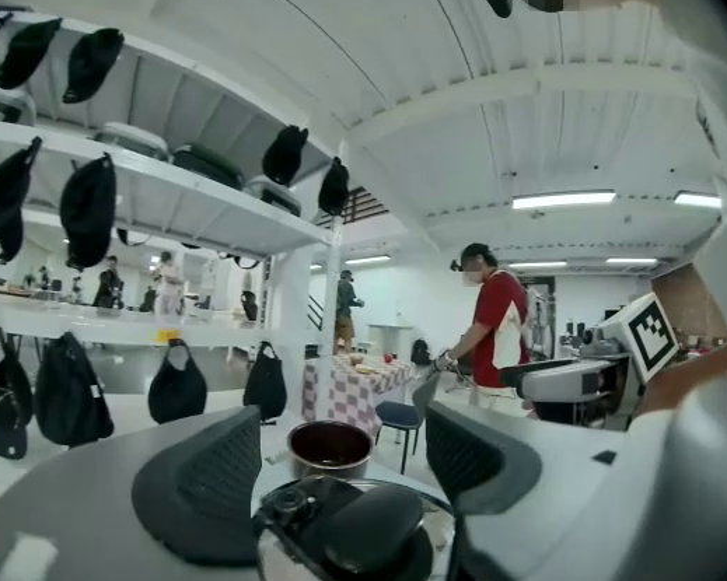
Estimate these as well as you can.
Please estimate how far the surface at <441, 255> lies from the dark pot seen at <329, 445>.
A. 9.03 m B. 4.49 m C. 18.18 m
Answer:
B.
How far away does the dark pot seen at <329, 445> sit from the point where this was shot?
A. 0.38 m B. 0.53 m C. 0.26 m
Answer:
B.
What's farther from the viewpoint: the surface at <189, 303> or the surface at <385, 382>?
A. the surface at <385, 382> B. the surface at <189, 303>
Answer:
B.
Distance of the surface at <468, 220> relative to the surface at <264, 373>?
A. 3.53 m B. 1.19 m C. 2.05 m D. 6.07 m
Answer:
A.
